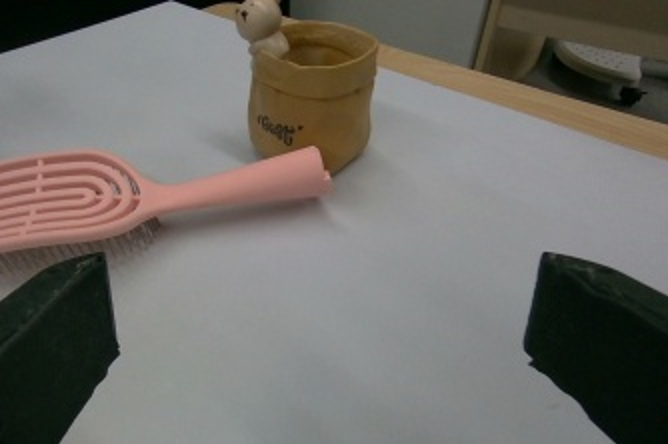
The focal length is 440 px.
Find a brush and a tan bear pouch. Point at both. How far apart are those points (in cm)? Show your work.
Brush: pixel (43, 209), depth ~ 23.1 cm
Tan bear pouch: pixel (311, 85), depth ~ 24.4 cm
Gap in the image plane ~ 16.0 cm
Depth gap = 24.4 - 23.1 = 1.3 cm
Distance = sqrt(gap in the image plane**2 + depth gap**2) = sqrt(16.0**2 + 1.3**2) = 16.1 cm
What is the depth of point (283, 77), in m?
0.25
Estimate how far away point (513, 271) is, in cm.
22.8
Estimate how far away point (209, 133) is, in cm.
34.2
